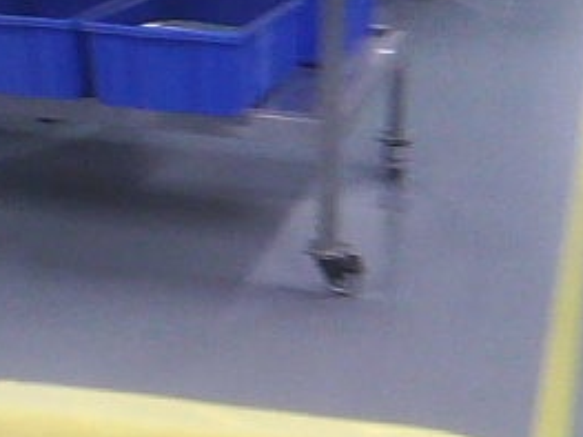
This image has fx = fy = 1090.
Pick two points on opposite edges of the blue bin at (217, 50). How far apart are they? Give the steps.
Actual span ≈ 46.1 cm
Edges: (88, 47), (295, 53)
Span in the image = √((295 − 88)² + (53 − 47)²) = 207 px
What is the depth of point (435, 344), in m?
2.141
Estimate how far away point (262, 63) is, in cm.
225.8
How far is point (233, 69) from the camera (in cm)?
215.7
